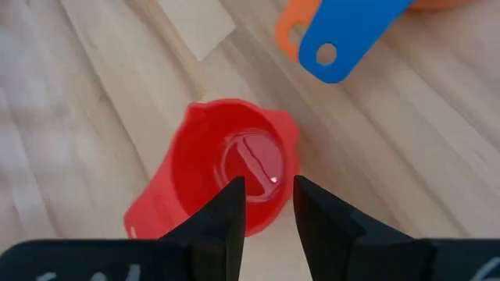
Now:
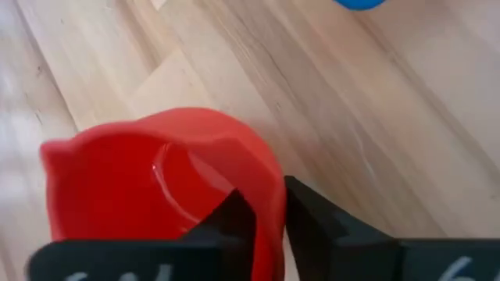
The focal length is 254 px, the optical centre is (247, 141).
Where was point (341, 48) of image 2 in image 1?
[324, 94]
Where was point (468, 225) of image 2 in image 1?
[398, 200]
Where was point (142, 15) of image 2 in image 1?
[188, 65]
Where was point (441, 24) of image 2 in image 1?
[380, 84]
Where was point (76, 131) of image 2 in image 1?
[133, 146]
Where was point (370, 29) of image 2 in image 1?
[341, 84]
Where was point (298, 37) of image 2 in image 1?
[297, 87]
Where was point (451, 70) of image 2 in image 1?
[387, 110]
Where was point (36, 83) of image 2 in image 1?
[97, 110]
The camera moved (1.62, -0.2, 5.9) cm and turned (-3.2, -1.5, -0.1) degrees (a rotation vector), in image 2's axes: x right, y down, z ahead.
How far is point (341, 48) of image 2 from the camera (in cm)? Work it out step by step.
Match in image 1: (324, 94)
Lens distortion: small
With the camera's turn undone = (324, 94) rotated by (3.2, 1.5, 0.1) degrees = (332, 79)
Parallax in y = 79 − 48 = 31 px
Pixels from centre = 79 − 141 = -62 px
Depth = (focal length × move down − pixels from centre × move ahead) ÷ parallax = (254 × (-0.2) − (-62) × 5.9) ÷ 31 = (-50.8 − (-365.8)) ÷ 31 = 315 ÷ 31 = 10.2 cm
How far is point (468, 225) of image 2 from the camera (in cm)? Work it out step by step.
Match in image 1: (398, 200)
Lens distortion: small
With the camera's turn undone = (398, 200) rotated by (3.2, 1.5, 0.1) degrees = (405, 186)
Parallax in x = 405 − 468 = -63 px
Pixels from centre = 405 − 247 = 158 px
Depth = (focal length × move right − pixels from centre × move ahead) ÷ parallax = (254 × 1.62 − 158 × 5.9) ÷ (-63) = (411.48 − 932.2) ÷ (-63) = -520.72 ÷ (-63) = 8.3 cm
